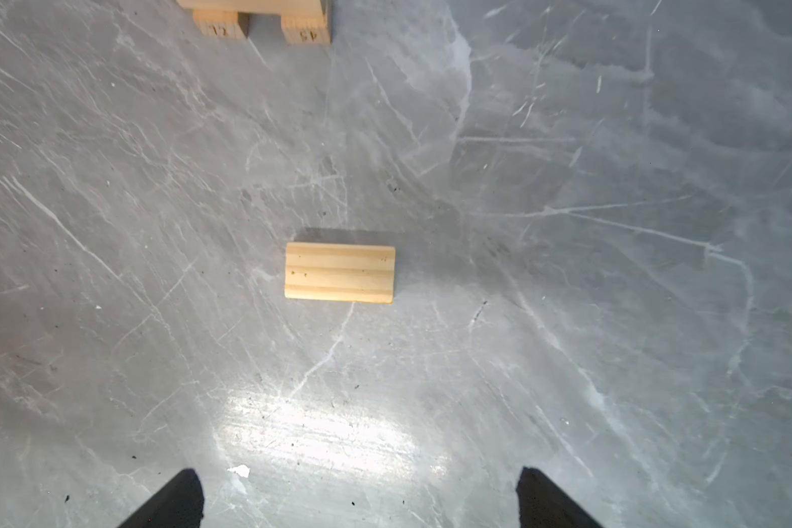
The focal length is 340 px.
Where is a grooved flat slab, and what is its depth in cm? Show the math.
Location: (340, 271)
Opposite edges: (285, 269), (394, 275)
Size in the image = √((394 − 285)² + (275 − 269)²) = 109 px
Actual size ≈ 5.9 cm
Depth = focal length × actual size ÷ size in the image = 340 × 5.9 ÷ 109 = 18.4 cm
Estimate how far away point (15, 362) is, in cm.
21.3
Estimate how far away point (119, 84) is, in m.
0.196
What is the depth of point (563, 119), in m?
0.187
